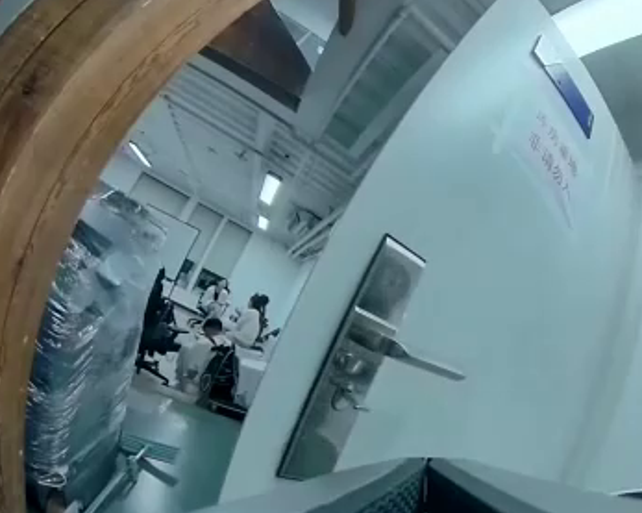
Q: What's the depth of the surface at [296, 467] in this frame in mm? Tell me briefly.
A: About 286mm from the camera.
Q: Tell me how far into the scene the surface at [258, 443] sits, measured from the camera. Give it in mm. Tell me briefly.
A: Around 283mm.
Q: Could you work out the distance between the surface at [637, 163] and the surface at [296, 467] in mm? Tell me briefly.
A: Estimated: 1559mm.
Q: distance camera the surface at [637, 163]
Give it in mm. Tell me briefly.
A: Looks like 701mm.
